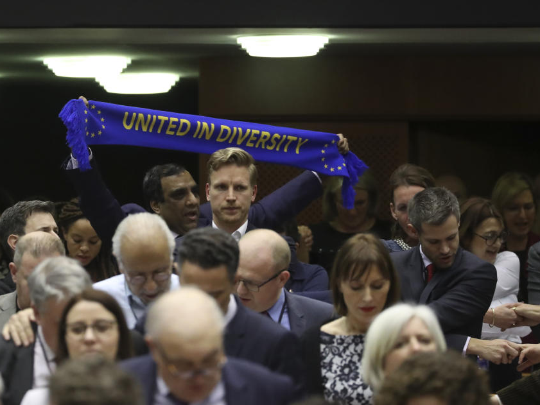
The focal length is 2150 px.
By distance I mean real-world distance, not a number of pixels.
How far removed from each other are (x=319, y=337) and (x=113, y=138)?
12.9ft

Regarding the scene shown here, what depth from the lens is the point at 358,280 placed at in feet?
26.0

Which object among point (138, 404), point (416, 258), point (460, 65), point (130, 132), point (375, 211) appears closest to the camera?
point (138, 404)

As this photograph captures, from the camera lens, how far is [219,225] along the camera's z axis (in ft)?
34.7

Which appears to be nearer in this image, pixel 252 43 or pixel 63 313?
pixel 63 313

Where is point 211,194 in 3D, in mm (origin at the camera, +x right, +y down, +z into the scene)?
(-288, -41, 10593)

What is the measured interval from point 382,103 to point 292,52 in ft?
9.97

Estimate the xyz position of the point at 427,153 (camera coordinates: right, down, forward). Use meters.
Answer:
(1.33, -0.41, 18.10)

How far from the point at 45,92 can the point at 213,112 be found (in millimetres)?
5686

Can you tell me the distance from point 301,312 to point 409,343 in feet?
7.52

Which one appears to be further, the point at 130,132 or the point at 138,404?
the point at 130,132

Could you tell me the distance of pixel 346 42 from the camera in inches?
584

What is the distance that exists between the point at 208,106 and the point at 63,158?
558 cm

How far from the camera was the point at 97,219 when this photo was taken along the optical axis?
10535mm

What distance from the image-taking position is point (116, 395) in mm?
5327

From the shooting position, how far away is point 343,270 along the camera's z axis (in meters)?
8.02

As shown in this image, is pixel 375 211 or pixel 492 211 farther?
pixel 375 211

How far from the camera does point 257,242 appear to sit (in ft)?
29.2

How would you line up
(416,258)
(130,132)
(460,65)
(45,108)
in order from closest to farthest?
1. (416,258)
2. (130,132)
3. (460,65)
4. (45,108)

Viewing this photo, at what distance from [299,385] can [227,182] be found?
3.38 metres

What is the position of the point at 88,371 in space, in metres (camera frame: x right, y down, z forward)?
(-0.46, 0.43, 5.50)

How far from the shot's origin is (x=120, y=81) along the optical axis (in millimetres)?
18323

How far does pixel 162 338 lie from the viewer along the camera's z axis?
6.04 meters
